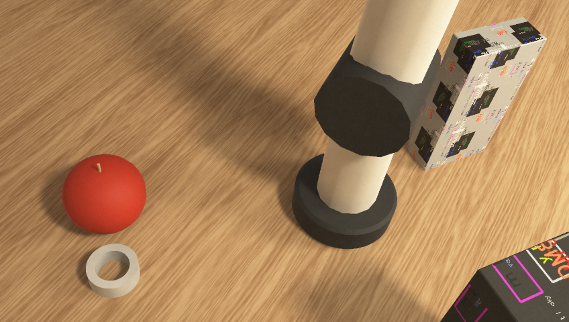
Seen from the camera, the spot at pixel (333, 191) lies at a depth of 22.8 inches.
From the lens, the box located at (474, 90) is about 23.7 inches away.
From the viewpoint of this photo, the spot at pixel (408, 81) is 18.1 inches away.
The straight-line distance between the box located at (474, 90) and the spot at pixel (284, 181) is 8.8 inches.
Judging by eye, the spot at pixel (284, 181) is 26.0 inches from the camera.
